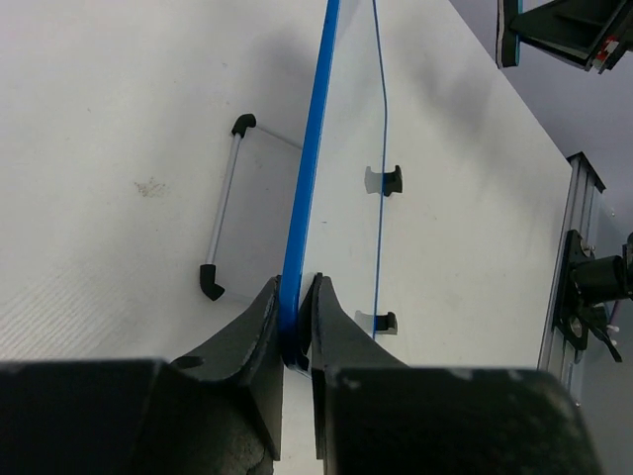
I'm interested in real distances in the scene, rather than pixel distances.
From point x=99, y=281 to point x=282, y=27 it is 30.4 cm.
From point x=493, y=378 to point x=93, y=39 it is 34.0 cm.
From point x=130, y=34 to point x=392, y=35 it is 34.0 cm.
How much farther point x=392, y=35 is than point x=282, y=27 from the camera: 11.4 cm.
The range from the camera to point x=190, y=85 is 31.1 cm.
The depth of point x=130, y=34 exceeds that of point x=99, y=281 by 5.9 cm.
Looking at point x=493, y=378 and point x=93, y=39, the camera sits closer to point x=493, y=378.
